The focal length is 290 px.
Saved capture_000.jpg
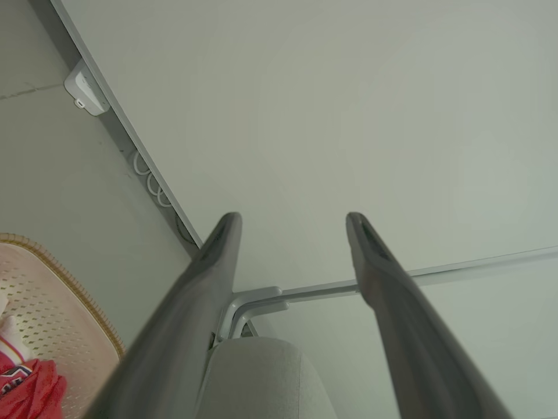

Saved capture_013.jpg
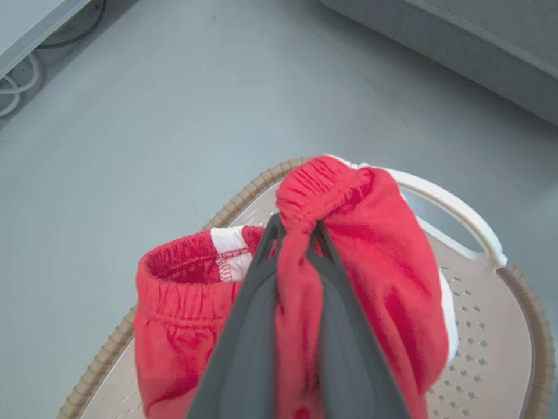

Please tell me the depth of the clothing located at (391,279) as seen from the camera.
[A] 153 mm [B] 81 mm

[B] 81 mm

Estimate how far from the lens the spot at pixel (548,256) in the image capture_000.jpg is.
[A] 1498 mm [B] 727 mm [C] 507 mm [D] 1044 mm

[B] 727 mm

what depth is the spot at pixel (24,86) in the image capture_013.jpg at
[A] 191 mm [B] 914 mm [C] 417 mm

[C] 417 mm

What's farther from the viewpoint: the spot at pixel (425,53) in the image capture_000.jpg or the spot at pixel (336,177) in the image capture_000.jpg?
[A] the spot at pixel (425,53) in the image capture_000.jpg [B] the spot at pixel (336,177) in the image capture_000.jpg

[B] the spot at pixel (336,177) in the image capture_000.jpg

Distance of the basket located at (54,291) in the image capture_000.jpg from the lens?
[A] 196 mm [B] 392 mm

[B] 392 mm

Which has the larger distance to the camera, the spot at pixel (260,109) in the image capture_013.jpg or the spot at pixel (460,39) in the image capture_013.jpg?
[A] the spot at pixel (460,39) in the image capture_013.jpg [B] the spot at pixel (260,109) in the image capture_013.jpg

[B] the spot at pixel (260,109) in the image capture_013.jpg

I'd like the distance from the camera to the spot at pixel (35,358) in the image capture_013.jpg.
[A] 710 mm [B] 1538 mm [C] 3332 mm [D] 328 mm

[D] 328 mm

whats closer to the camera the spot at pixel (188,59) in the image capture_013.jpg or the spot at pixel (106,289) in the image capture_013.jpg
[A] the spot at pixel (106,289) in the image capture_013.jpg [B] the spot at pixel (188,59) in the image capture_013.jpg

[A] the spot at pixel (106,289) in the image capture_013.jpg

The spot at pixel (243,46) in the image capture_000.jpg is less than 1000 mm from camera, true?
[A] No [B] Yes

[B] Yes

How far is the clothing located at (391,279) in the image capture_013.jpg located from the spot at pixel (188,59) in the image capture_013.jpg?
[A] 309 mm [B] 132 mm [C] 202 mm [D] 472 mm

[D] 472 mm

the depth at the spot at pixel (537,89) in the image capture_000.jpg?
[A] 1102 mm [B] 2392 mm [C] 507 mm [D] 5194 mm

[C] 507 mm

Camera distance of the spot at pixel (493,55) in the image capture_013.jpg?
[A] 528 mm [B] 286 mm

[B] 286 mm

